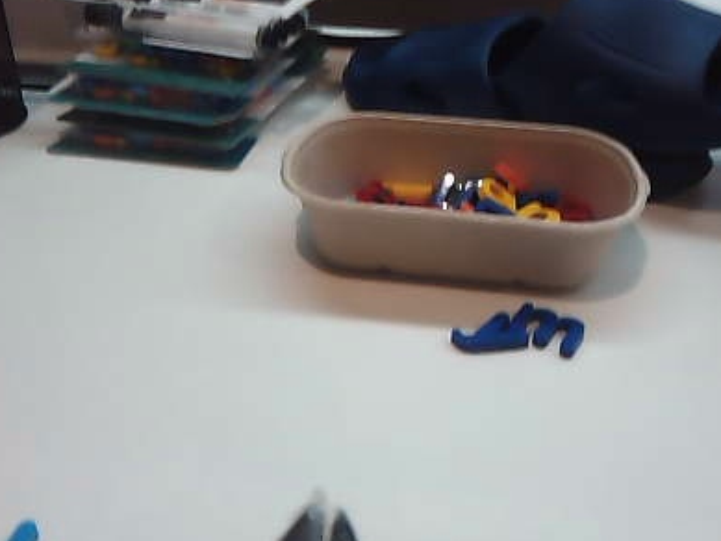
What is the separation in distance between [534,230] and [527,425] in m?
0.09

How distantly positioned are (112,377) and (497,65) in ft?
1.05

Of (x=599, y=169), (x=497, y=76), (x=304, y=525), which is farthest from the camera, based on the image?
(x=497, y=76)

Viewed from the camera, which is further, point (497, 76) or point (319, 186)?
point (497, 76)

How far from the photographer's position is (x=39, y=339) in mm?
408

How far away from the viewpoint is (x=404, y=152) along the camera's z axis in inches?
19.84

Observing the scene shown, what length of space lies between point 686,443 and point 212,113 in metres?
0.35

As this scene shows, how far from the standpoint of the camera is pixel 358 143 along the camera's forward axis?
1.645 ft

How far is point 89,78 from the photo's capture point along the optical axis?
57.9 cm

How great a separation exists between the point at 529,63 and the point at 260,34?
0.595 feet

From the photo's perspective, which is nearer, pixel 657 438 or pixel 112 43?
pixel 657 438

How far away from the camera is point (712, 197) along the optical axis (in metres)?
0.52

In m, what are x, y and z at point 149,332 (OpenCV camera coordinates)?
(-0.100, 0.029, 0.411)

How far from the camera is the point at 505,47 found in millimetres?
561

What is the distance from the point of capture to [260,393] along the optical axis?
0.38 meters

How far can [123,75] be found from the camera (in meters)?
0.57

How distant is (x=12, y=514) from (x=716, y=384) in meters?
0.29

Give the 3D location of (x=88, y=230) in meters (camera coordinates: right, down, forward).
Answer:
(-0.154, -0.023, 0.487)

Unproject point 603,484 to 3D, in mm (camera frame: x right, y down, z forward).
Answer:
(94, 83, 331)

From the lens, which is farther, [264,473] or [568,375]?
[568,375]

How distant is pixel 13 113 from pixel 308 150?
0.25m

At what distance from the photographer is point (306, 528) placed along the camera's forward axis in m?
0.32

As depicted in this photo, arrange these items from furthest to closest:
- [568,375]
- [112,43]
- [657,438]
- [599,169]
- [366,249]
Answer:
[112,43] > [599,169] > [366,249] > [568,375] > [657,438]
